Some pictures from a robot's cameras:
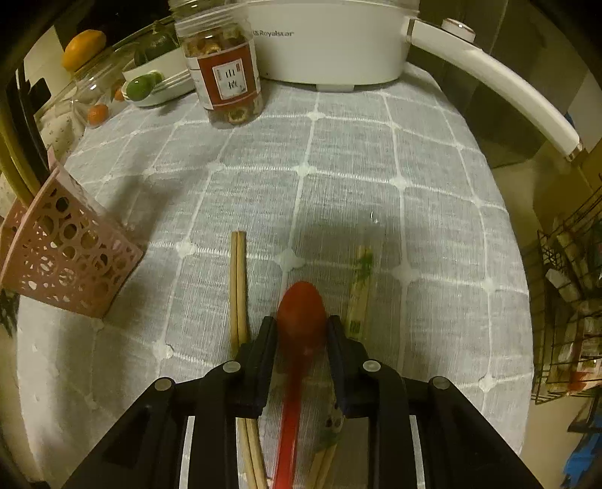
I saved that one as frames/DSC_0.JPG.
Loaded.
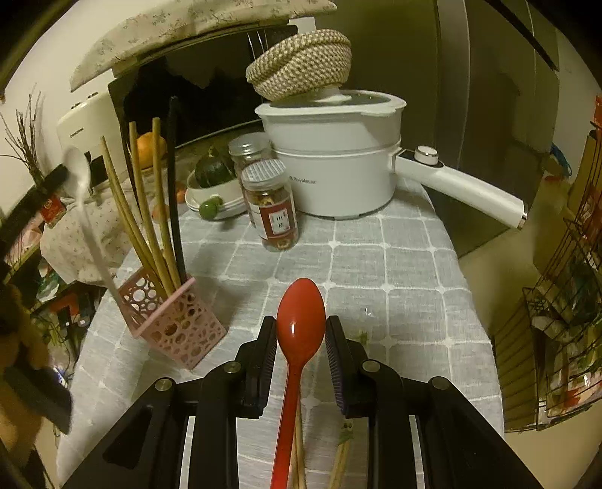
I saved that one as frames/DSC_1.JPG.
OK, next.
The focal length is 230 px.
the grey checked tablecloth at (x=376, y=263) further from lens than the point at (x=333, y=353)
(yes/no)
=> Yes
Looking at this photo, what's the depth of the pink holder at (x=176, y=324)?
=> About 7.3 inches
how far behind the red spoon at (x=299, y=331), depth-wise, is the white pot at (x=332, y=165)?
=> About 6.4 inches
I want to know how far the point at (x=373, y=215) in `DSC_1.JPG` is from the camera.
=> About 13.9 inches
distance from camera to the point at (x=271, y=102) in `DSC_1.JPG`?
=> About 11.7 inches
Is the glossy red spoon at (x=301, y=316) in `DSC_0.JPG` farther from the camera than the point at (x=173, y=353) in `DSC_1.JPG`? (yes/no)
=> No
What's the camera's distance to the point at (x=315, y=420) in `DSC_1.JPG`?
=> About 7.0 inches
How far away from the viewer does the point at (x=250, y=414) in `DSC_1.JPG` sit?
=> About 2.5 inches
